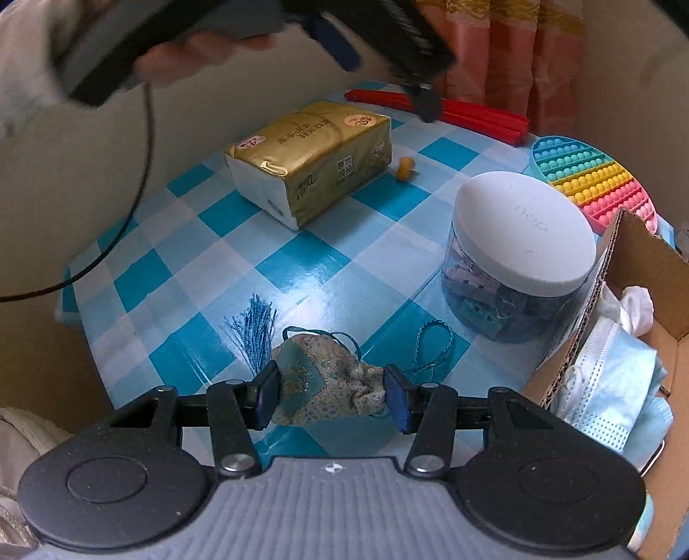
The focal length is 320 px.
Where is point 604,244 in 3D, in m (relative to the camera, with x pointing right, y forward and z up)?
(0.187, 0.161, 0.036)

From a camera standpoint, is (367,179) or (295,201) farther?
(367,179)

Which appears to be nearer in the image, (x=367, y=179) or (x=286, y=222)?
(x=286, y=222)

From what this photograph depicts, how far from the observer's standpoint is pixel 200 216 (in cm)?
30.9

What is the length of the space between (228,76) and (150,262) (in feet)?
0.852

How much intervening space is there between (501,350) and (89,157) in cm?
44.1

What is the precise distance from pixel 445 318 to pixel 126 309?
0.268 meters

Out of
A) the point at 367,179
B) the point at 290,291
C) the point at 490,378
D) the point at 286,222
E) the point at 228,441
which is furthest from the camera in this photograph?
the point at 367,179

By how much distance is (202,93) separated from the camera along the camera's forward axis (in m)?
0.320

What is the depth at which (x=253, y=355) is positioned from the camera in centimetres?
20.8

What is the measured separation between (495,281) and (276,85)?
410 mm

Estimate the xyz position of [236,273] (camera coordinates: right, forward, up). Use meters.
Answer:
(-0.080, 0.257, 0.019)

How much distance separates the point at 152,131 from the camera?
30.4cm

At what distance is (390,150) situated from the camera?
298mm

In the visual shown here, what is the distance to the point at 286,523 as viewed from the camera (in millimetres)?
41

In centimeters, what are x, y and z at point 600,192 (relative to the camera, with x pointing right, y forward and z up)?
(31.5, 26.4, 12.2)

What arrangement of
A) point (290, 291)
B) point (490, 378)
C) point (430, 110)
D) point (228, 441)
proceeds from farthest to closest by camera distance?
point (290, 291) > point (490, 378) > point (430, 110) > point (228, 441)

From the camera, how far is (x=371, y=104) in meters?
0.423

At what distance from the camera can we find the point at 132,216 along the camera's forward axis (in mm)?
333

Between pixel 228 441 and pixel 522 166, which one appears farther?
pixel 522 166

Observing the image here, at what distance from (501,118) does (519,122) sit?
1.06 inches

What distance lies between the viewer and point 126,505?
38mm

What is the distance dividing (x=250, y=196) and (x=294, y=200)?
7.0 centimetres
